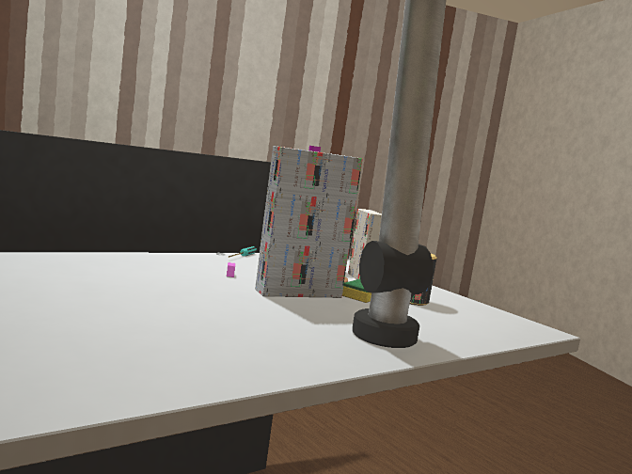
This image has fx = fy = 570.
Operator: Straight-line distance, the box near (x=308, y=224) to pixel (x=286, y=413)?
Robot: Best guess: 5.4 ft.
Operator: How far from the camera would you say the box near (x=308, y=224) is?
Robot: The box near (x=308, y=224) sits about 3.8 ft away.
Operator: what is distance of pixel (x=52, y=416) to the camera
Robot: I'd say 1.9 ft.
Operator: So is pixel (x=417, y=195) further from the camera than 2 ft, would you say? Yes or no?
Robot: Yes
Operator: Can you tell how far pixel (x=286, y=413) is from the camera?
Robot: I'd estimate 8.4 ft.
